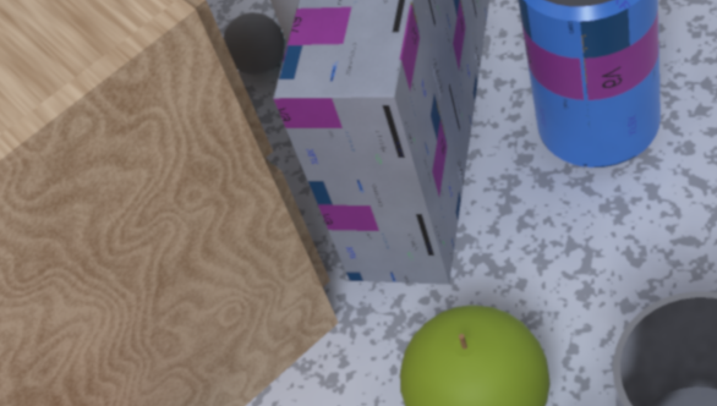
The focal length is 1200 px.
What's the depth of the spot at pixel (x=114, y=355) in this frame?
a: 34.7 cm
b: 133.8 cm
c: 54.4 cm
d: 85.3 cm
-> c
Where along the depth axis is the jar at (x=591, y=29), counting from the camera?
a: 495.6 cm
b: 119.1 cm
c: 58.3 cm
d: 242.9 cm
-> c
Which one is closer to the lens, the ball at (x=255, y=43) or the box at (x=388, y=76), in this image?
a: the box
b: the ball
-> a
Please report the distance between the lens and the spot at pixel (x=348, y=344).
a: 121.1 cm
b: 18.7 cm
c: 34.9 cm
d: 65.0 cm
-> d
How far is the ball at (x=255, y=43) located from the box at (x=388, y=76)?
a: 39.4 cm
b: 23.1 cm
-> b
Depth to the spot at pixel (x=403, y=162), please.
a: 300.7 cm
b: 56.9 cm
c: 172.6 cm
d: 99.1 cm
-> b
